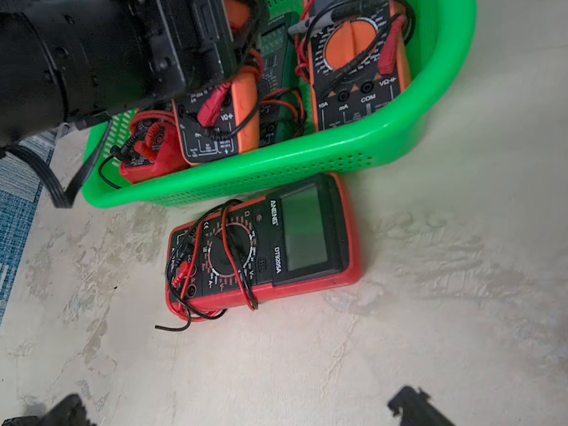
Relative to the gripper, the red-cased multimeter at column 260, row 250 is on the right.
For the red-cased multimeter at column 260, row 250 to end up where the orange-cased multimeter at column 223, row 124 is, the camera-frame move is 3 centimeters left, 9 centimeters up and 2 centimeters back.
